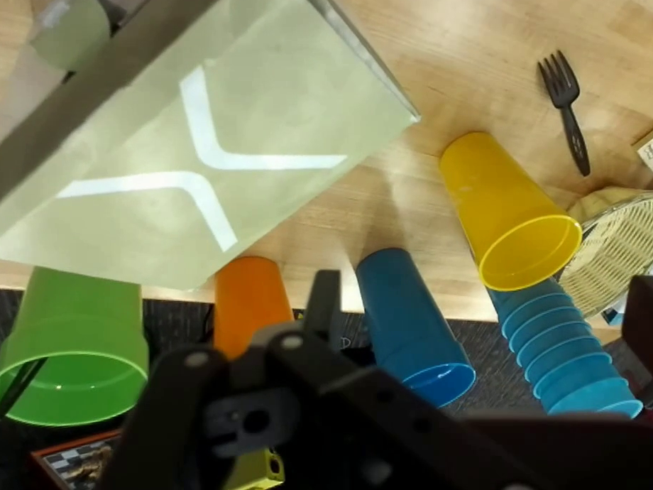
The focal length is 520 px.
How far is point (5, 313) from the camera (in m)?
1.701
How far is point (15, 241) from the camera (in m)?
0.202
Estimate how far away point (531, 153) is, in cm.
51.5
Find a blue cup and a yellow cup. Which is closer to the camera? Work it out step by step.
Blue cup: pixel (405, 319), depth ≈ 49.0 cm
Yellow cup: pixel (498, 199), depth ≈ 40.7 cm
Depths: 40.7 < 49.0
Closer to the camera: yellow cup
